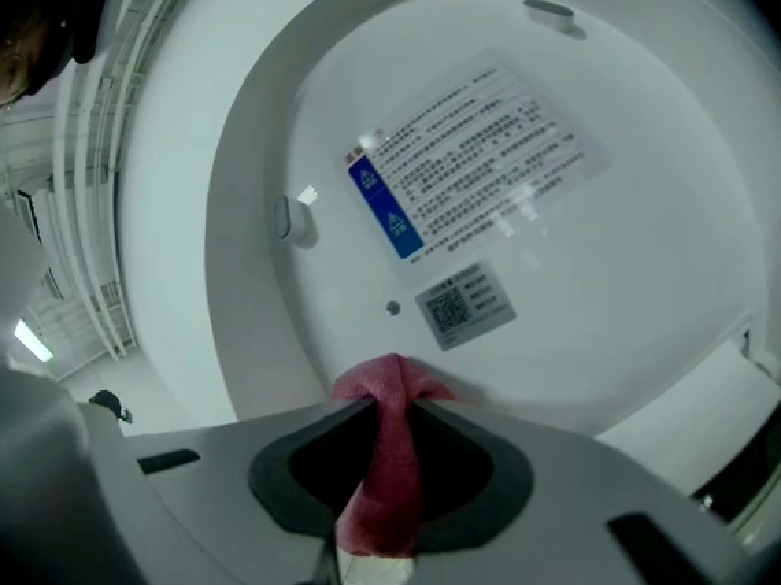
Not the length, the width: how wide is the printed label at column 469, row 304?
The breadth of the printed label at column 469, row 304 is about 4.8 centimetres.
Measure the straight-line distance from the pink cloth at column 387, row 380 to the printed label at column 469, row 304.
The estimated distance from the printed label at column 469, row 304 to the pink cloth at column 387, row 380 is 6.4 centimetres.
what is distance of the printed label at column 469, row 304 to the camera
Along the camera's viewing axis, the printed label at column 469, row 304 is 11.8 centimetres out.
